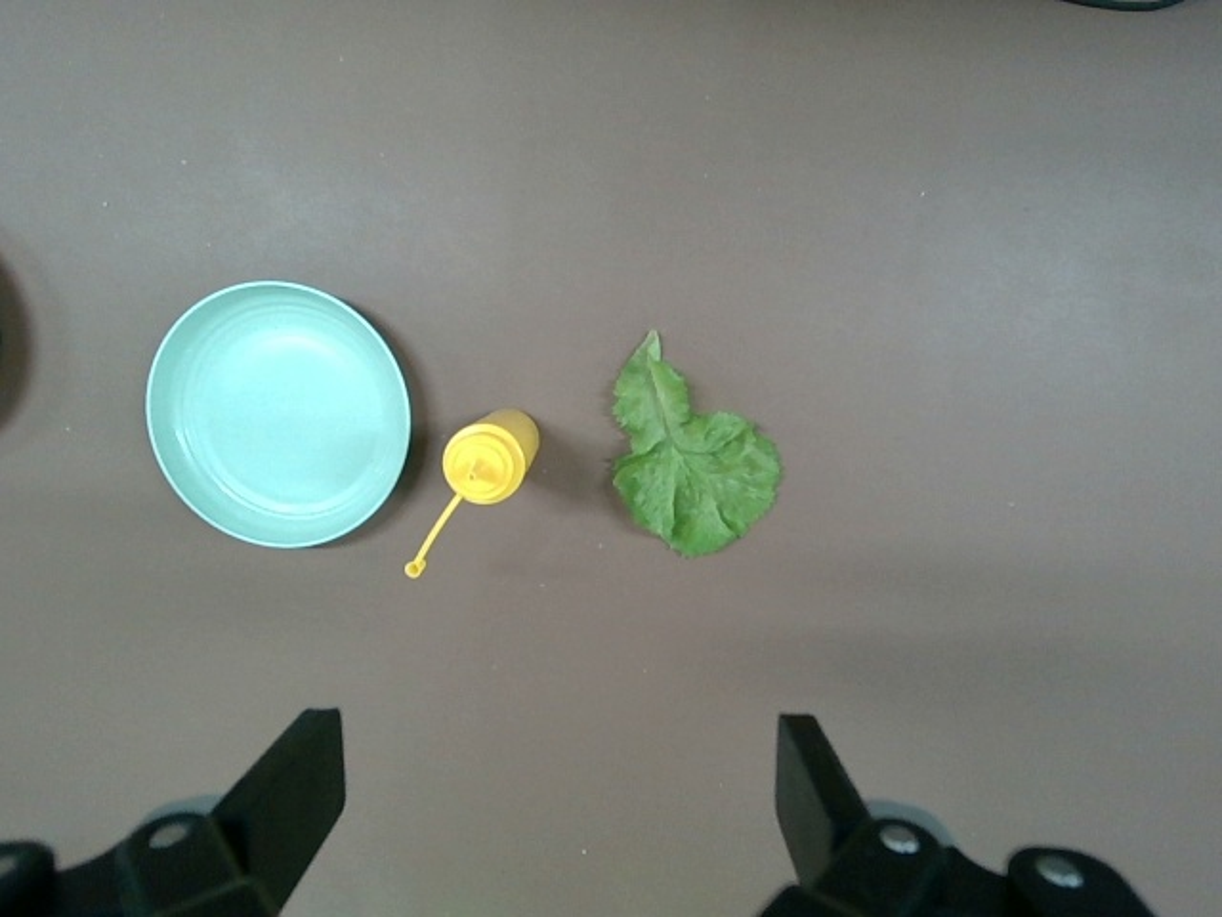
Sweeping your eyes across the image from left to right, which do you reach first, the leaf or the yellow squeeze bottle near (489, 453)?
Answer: the yellow squeeze bottle
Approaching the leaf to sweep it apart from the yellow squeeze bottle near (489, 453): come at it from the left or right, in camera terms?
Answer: left
